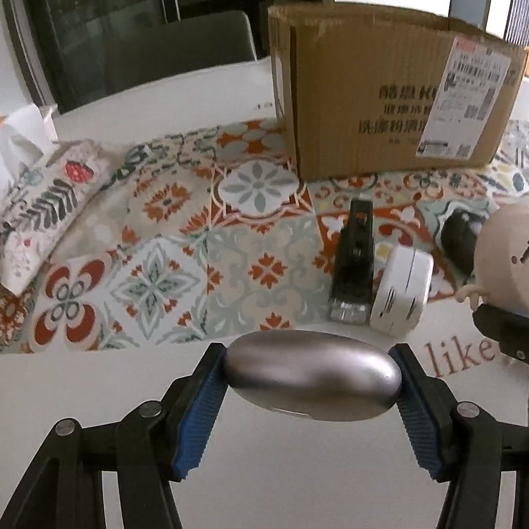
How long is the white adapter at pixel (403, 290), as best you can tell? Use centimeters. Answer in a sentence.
The estimated length of the white adapter at pixel (403, 290) is 5.5 centimetres.
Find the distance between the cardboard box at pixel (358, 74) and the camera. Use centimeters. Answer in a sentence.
In camera coordinates, the cardboard box at pixel (358, 74) has a depth of 20.2 centimetres.
